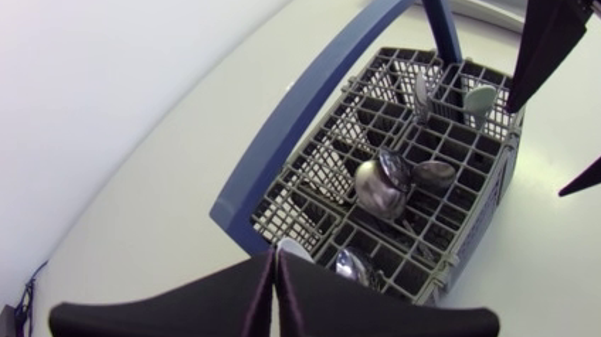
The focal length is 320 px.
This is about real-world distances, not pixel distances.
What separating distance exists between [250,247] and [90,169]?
0.66 m

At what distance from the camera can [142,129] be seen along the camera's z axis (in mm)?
663

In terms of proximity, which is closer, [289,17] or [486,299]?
[486,299]

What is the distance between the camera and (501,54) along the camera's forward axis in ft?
1.19

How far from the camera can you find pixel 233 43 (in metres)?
0.71

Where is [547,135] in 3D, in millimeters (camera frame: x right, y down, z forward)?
(277, -38, 279)

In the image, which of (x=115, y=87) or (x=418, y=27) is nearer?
(x=418, y=27)

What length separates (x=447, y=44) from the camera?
0.710 ft

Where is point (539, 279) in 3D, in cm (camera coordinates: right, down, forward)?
(21.7, 9.7, 21.7)

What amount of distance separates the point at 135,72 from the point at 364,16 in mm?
601

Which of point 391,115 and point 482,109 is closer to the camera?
point 482,109

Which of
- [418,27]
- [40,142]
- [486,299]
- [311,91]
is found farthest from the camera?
[40,142]

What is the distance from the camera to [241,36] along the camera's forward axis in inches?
28.03

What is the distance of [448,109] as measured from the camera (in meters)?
0.21

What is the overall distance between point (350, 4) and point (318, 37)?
11.5cm

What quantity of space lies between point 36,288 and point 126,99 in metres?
0.55

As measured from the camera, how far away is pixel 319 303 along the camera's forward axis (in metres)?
0.06

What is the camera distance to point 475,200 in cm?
16.8

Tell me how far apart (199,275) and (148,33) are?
0.50 metres

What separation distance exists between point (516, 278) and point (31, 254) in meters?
0.95

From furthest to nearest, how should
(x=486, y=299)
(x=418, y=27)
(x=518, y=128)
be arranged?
(x=418, y=27), (x=486, y=299), (x=518, y=128)

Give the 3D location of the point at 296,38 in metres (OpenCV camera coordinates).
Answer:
(-0.004, -0.256, 0.599)

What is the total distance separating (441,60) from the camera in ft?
0.77
